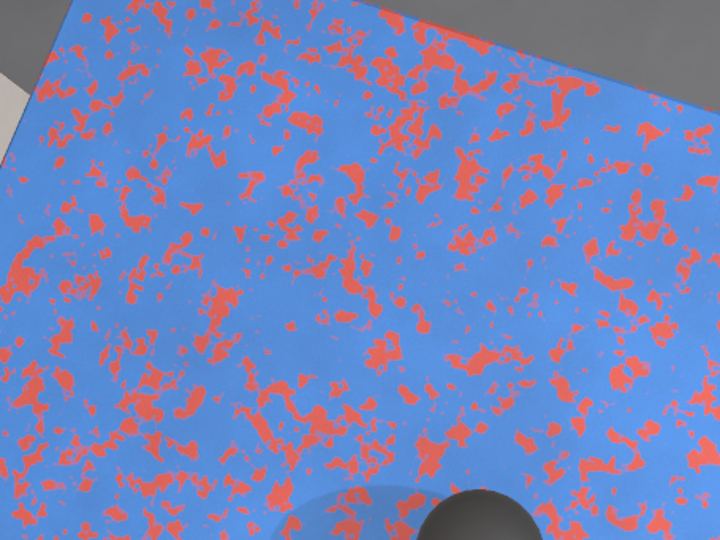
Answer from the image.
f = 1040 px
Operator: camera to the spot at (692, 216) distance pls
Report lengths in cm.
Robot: about 37 cm
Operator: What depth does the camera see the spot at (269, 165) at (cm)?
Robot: about 40 cm
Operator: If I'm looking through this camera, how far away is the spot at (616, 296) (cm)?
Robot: about 37 cm
